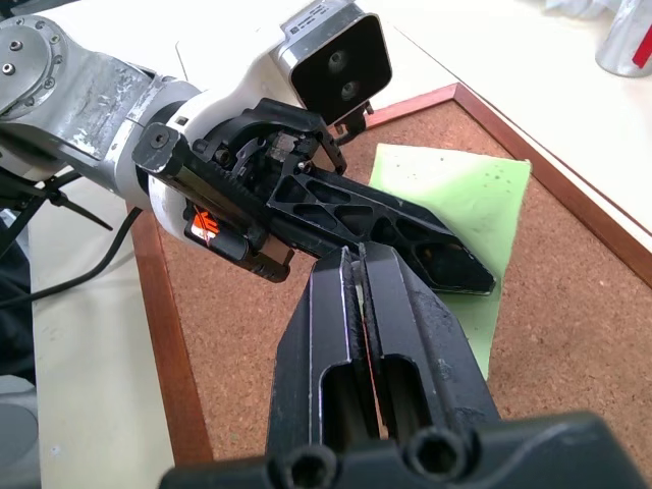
From the viewpoint of this photo, pixel <320, 302> is 8 cm away.
When pixel <233, 121> and pixel <581, 223> are compared by camera distance, the farther is pixel <581, 223>.
Depth-wise, of pixel <437, 360> and pixel <193, 451>, the nearer is pixel <437, 360>.
A string stretched from pixel <125, 255> to pixel <320, 302> would measure 24 cm.
